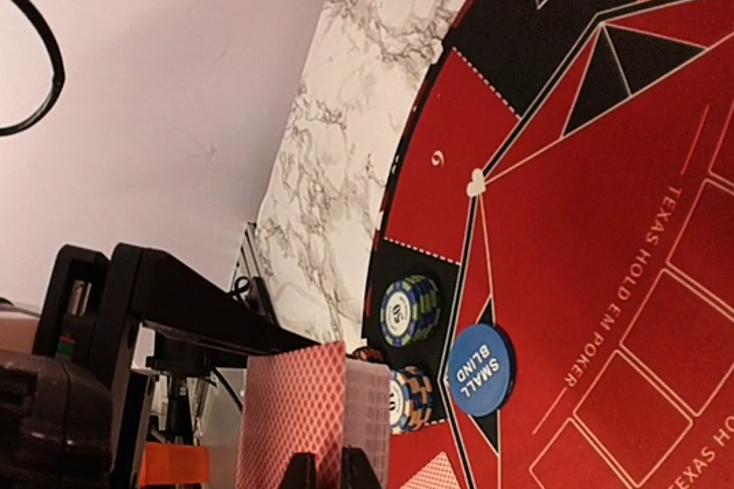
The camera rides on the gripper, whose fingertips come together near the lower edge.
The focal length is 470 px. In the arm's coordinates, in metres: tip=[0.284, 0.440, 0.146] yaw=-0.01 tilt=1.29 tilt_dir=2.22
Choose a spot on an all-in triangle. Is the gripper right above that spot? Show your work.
All-in triangle: at (649, 56)
Going straight down, the gripper lands at: (328, 470)
Offset right in the image: about 0.052 m
Offset up in the image: about 0.138 m
Image right, in the arm's axes = (cos(yaw), sin(yaw)) = (cos(-0.01), sin(-0.01)) = (1.000, -0.010)
Image up, in the arm's axes = (-sin(yaw), cos(yaw)) = (0.010, 1.000)
Move = offset right * image right + offset up * image up = 0.052 * (1.000, -0.010) + 0.138 * (0.010, 1.000) = (0.053, 0.137) m
Goal = tip + move = (0.284, 0.440) + (0.053, 0.137) = (0.337, 0.577) m
Distance to move = sqrt(0.053^2 + 0.137^2) = 0.147 m
Lined up (within 0.02 m)? 0.147 >= 0.02, so no
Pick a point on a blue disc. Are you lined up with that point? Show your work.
Blue disc: at (481, 365)
Going straight down, the gripper lands at: (328, 470)
Offset right in the image: about -0.080 m (as if seen from straight overhead; perspective puts the point's pixel right of the landing spot)
Offset up in the image: about 0.036 m
Image right, in the arm's axes = (cos(yaw), sin(yaw)) = (cos(-0.01), sin(-0.01)) = (1.000, -0.010)
Image up, in the arm's axes = (-sin(yaw), cos(yaw)) = (0.010, 1.000)
Move = offset right * image right + offset up * image up = -0.080 * (1.000, -0.010) + 0.036 * (0.010, 1.000) = (-0.080, 0.037) m
Goal = tip + move = (0.284, 0.440) + (-0.080, 0.037) = (0.204, 0.477) m
Distance to move = sqrt((-0.080)^2 + 0.037^2) = 0.088 m
Lined up (within 0.02 m)? 0.088 >= 0.02, so no
